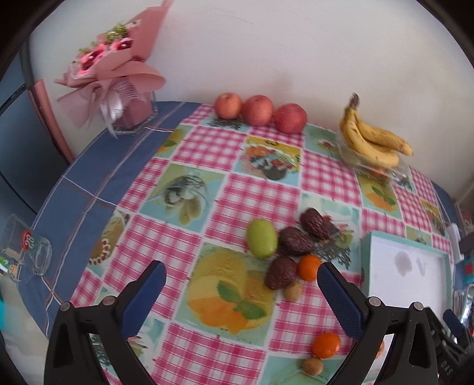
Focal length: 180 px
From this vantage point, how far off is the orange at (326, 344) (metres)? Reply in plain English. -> It's about 0.146m away.
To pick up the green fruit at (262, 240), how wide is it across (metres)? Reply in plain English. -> I'd estimate 0.037m.
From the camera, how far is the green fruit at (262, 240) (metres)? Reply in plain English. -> Around 0.211m.
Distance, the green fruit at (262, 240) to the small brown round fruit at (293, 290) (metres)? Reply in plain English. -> Roughly 0.072m.
